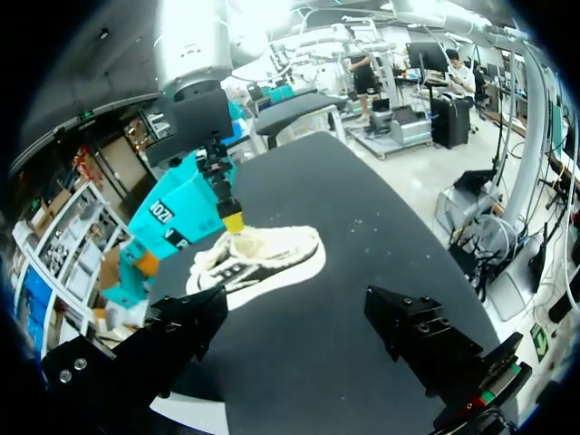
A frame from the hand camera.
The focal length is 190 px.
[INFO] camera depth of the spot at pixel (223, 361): 22.9 cm
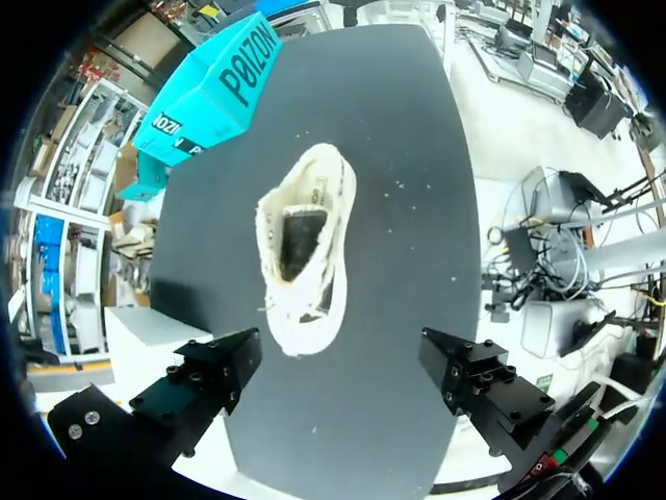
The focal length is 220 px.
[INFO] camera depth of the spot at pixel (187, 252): 37.0 cm
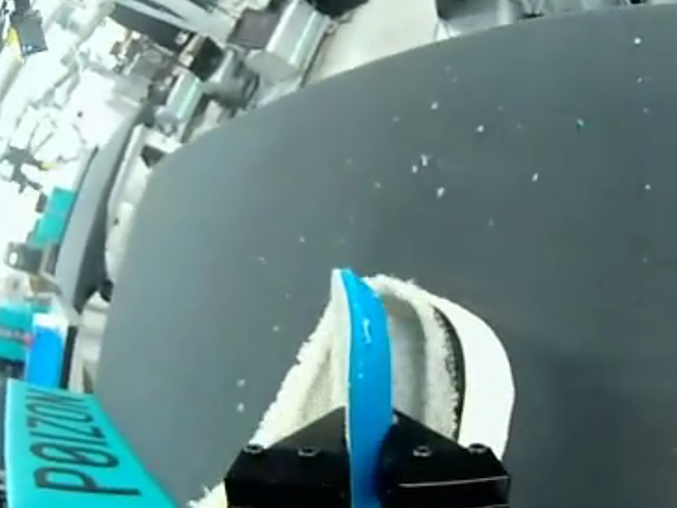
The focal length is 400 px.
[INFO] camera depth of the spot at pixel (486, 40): 20.5 cm
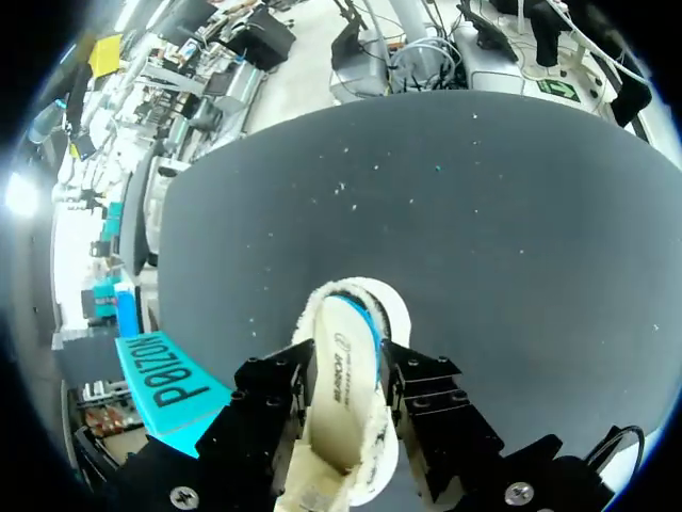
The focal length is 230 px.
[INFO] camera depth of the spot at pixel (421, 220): 16.6 cm
